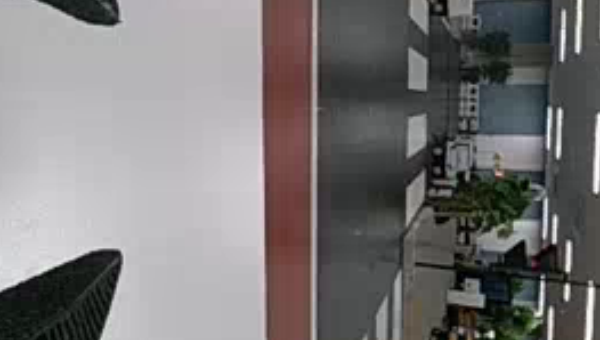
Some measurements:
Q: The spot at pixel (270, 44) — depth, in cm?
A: 251.8 centimetres.
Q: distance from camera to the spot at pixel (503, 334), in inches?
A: 452.1 inches.
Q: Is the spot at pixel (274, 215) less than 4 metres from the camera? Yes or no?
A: Yes.
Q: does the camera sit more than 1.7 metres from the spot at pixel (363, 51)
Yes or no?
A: Yes.
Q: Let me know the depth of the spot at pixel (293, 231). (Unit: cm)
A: 299.3 centimetres.
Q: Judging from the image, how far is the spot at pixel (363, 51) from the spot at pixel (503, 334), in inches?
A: 377.3 inches.
